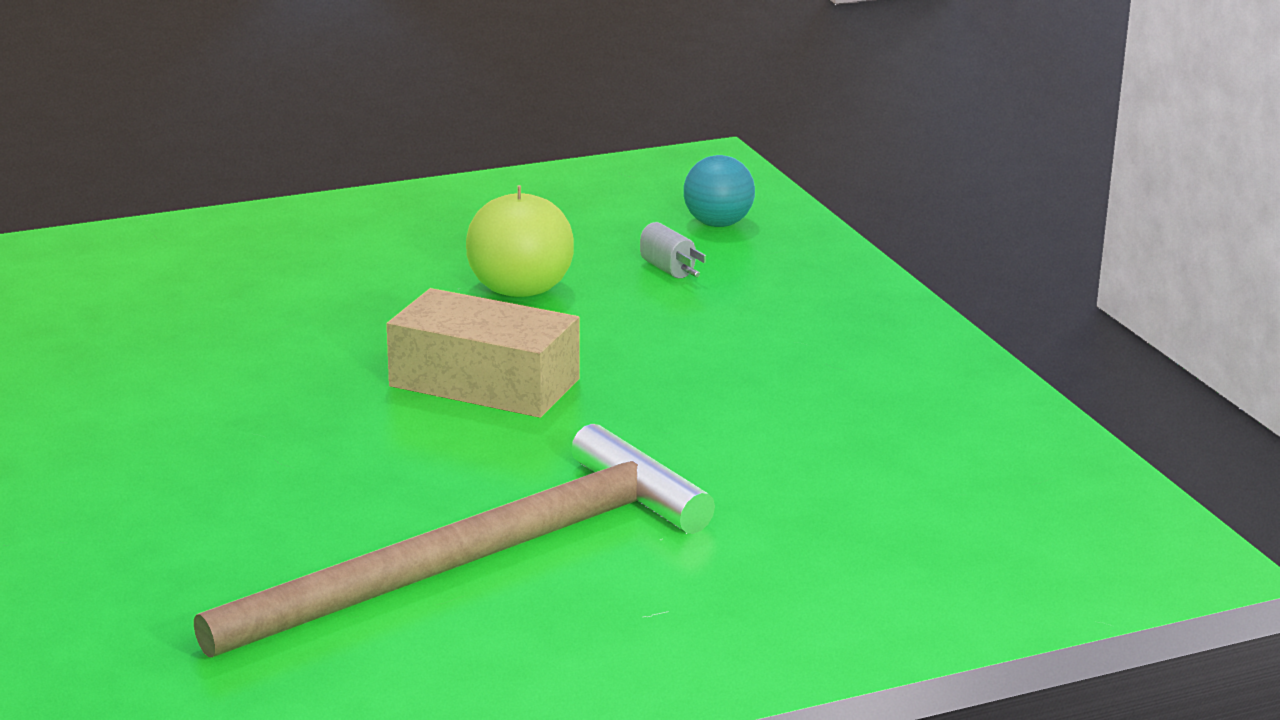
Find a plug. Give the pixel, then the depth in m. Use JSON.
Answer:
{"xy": [669, 251], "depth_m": 1.663}

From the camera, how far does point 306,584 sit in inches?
48.61

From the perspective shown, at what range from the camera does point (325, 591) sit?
1.237 meters

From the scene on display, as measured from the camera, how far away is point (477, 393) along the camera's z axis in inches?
58.35

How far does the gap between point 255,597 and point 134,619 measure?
7.8 cm

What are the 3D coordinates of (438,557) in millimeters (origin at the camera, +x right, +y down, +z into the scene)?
(-115, 113, 1277)

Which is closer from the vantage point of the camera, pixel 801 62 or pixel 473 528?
pixel 473 528

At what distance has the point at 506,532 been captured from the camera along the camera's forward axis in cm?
130.3

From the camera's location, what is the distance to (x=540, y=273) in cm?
160.9

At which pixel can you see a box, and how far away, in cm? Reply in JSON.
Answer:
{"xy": [483, 352], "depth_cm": 146.7}

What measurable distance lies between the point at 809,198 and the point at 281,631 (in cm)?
74.1

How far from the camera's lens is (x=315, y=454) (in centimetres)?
142.2

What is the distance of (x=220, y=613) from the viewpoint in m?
1.206

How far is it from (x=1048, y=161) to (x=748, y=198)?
2147mm

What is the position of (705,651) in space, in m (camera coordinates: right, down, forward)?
(0.036, 0.160, 1.225)

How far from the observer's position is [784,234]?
175.7 centimetres

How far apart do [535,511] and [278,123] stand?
2.708 metres

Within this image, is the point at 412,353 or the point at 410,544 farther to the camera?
the point at 412,353

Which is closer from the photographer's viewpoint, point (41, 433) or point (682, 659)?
point (682, 659)
